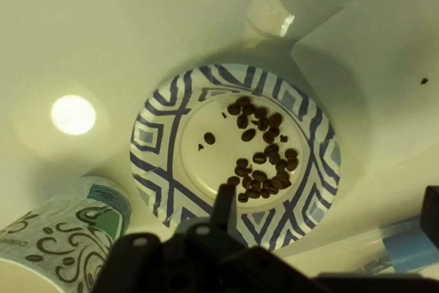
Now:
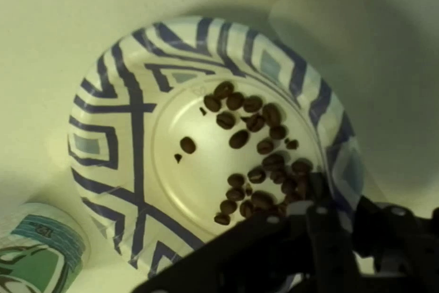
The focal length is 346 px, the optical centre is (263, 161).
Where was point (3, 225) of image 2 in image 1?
[78, 191]
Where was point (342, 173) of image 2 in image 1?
[330, 156]
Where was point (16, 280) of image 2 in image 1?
[99, 230]
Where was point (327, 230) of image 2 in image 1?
on the gripper
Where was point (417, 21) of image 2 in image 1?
[383, 57]
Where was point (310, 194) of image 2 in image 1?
moved
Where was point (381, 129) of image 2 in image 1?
[357, 126]
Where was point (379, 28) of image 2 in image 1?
[359, 60]
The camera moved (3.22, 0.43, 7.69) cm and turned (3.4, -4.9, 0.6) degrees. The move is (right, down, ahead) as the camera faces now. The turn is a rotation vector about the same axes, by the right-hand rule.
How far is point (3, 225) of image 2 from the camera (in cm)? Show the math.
Match in image 1: (78, 191)
Lens distortion: small
Without the rotation = (78, 191) rotated by (-3.4, 4.9, -0.6) degrees = (114, 212)
Disparity in x = 114 - 3 = 111 px
Pixels from centre = 114 - 263 = -149 px
Depth = (focal length × move right - pixels from centre × move ahead) / disparity = (346 × 3.22 - (-149) × 7.69) / 111 = (1114.12 - (-1145.81)) / 111 = 2259.93 / 111 = 20.4 cm
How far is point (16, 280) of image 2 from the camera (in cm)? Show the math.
Match in image 1: (99, 230)
Lens distortion: small
Without the rotation = (99, 230) rotated by (-3.4, 4.9, -0.6) degrees = (133, 250)
Disparity in x = 133 - 16 = 117 px
Pixels from centre = 133 - 263 = -130 px
Depth = (focal length × move right - pixels from centre × move ahead) / disparity = (346 × 3.22 - (-130) × 7.69) / 117 = (1114.12 - (-999.7)) / 117 = 2113.82 / 117 = 18.1 cm
